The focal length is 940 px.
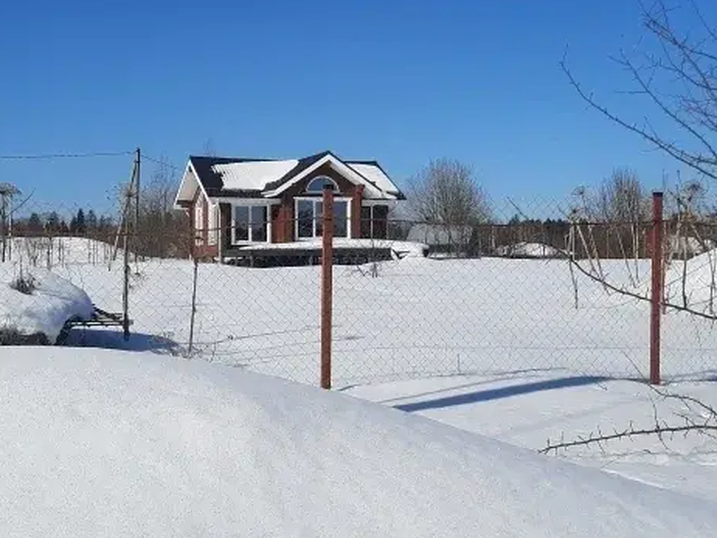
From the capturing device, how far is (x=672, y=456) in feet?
16.9

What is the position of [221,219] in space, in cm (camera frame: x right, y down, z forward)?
(-471, -169, 3161)

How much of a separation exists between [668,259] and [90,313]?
240 inches

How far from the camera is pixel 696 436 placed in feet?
18.8

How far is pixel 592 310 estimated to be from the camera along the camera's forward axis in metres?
15.4

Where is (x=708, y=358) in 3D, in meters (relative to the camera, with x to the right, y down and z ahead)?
(3.41, 0.88, 9.56)

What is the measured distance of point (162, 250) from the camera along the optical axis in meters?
28.0

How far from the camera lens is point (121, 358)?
2919 millimetres

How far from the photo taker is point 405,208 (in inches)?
1899

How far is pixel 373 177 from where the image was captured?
3263 centimetres

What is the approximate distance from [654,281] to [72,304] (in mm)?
5505

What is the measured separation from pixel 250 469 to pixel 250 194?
2949 centimetres

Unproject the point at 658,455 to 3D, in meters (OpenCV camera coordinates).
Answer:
(1.58, 0.99, 5.17)

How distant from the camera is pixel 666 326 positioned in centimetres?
1292

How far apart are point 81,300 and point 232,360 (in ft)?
6.53

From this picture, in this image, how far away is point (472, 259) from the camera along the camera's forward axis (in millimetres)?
24959
